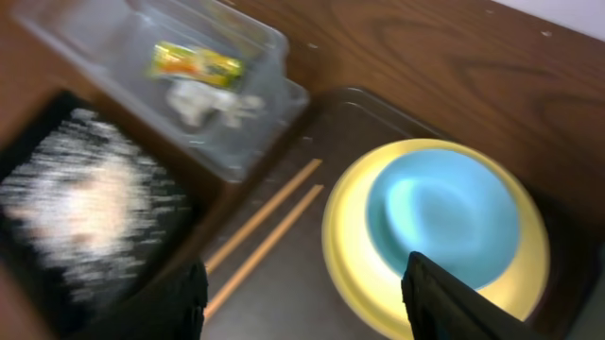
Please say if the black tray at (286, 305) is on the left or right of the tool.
left
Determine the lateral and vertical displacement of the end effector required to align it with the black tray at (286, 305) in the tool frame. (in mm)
left: 13 millimeters, down: 168 millimeters
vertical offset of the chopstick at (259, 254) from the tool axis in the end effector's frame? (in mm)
down: 136 millimeters
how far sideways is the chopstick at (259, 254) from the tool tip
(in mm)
left: 42 millimeters
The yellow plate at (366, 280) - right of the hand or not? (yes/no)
yes
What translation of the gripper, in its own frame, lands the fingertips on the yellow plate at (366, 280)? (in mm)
right: 61 millimeters, down: 143 millimeters, forward: 146 millimeters
